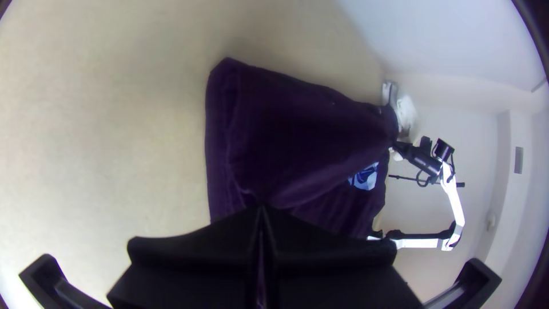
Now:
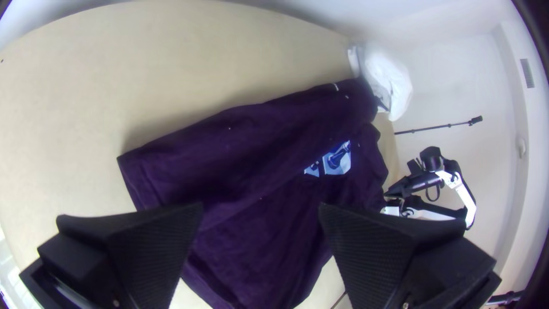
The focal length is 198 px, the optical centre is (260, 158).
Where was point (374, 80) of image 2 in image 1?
[398, 118]
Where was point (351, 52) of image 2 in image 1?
[386, 87]
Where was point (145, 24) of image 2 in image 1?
out of view
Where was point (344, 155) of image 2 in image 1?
[372, 173]
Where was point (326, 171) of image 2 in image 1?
[354, 183]
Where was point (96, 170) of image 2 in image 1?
[163, 62]
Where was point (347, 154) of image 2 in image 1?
[375, 173]
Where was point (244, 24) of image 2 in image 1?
[336, 18]
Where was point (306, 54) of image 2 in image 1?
[363, 71]
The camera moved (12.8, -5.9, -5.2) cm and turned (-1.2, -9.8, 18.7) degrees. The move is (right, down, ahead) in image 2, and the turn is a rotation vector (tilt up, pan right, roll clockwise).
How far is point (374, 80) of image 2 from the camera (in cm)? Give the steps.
Match in image 1: (398, 118)
Lens distortion: too large to triangulate
Estimated depth ≈ 50.9 cm
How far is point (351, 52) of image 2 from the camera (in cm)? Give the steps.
Match in image 1: (386, 87)
Lens distortion: too large to triangulate
Estimated depth ≈ 54.1 cm
